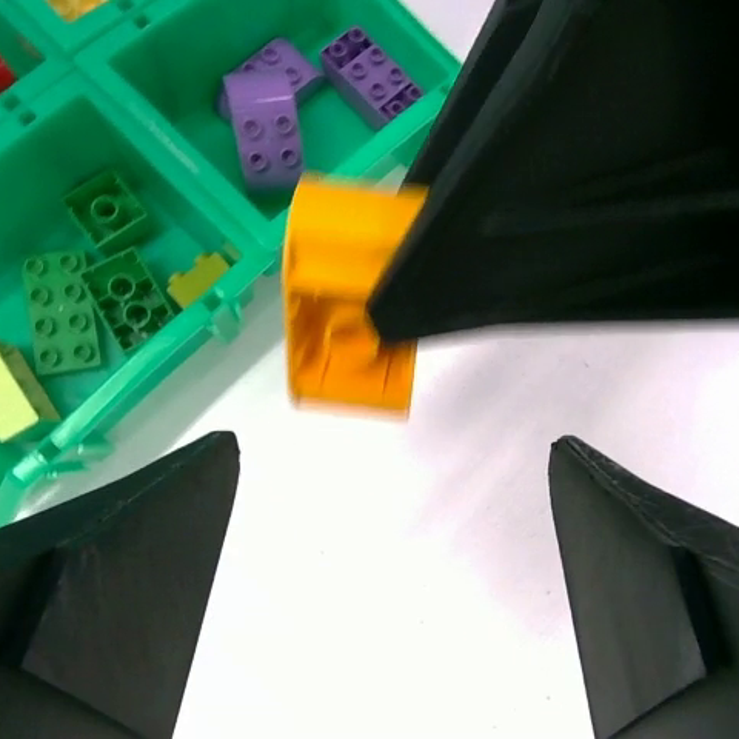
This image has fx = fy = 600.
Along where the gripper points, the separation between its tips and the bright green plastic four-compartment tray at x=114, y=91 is 0.177m.
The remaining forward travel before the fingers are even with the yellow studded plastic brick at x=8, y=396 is 0.089m.
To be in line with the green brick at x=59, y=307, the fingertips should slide 0.177m left.
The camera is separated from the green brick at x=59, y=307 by 0.308m.
